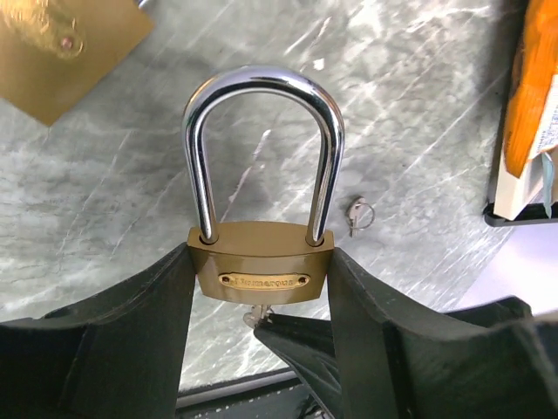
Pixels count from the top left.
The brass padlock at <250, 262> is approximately 47 millimetres in width.
